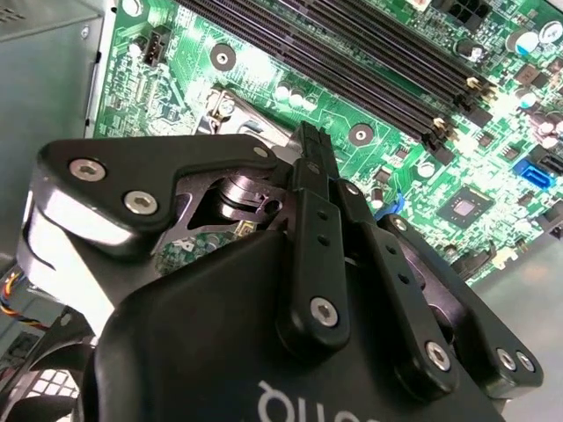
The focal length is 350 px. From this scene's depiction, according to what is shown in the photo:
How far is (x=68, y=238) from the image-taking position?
0.234 ft

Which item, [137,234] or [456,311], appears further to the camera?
[456,311]

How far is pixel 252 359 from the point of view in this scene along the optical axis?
6.2 centimetres

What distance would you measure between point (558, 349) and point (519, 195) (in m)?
0.141

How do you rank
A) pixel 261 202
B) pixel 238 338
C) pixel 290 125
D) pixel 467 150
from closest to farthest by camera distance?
pixel 238 338 < pixel 261 202 < pixel 467 150 < pixel 290 125

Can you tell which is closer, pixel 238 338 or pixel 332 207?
pixel 238 338

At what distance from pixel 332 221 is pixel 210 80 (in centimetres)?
10.4

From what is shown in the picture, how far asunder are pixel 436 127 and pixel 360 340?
0.119 metres

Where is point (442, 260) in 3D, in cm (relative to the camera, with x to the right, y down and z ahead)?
(5.8, 1.8, 12.4)

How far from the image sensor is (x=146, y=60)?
0.154m

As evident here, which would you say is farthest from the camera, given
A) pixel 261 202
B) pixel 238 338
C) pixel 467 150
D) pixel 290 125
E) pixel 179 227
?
pixel 290 125

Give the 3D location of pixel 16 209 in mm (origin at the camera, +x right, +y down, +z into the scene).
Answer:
(-128, 0, 168)

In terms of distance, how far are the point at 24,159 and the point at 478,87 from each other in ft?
0.663

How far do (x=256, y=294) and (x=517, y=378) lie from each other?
71 mm

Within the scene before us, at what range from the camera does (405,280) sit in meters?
0.093

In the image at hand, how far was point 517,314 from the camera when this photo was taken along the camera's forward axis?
22.9cm

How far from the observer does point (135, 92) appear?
0.570 feet

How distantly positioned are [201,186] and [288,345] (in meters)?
0.055

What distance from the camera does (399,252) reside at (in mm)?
103

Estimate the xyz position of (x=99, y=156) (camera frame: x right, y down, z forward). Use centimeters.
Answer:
(-4.1, -1.2, 7.9)

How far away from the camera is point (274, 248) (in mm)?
89

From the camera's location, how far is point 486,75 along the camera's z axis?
0.150 metres

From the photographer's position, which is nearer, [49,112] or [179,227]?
[179,227]
